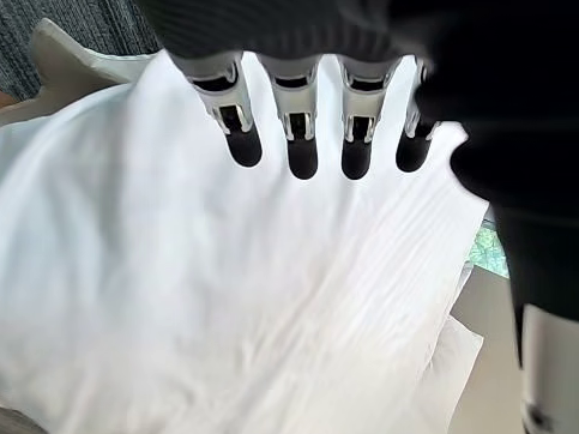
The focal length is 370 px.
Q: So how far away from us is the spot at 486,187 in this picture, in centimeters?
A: The spot at 486,187 sits about 5.8 cm away.
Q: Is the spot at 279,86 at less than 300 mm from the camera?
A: yep
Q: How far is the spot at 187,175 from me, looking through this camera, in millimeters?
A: It's about 277 mm away.
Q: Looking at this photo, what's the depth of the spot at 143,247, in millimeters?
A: About 260 mm.
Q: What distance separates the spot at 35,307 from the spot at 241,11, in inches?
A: Roughly 9.9 in in a straight line.
